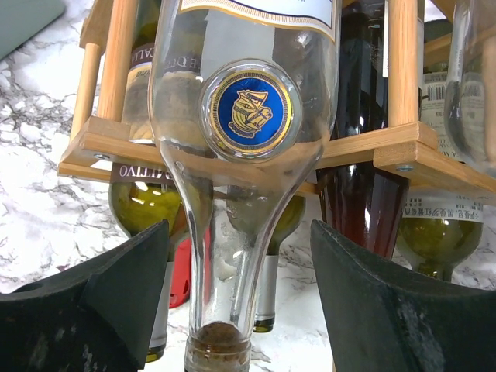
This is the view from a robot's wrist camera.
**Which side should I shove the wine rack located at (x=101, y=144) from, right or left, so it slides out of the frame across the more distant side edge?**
left

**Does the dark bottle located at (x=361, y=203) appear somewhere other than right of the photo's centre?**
no

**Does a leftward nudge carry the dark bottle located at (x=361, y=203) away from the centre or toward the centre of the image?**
toward the centre

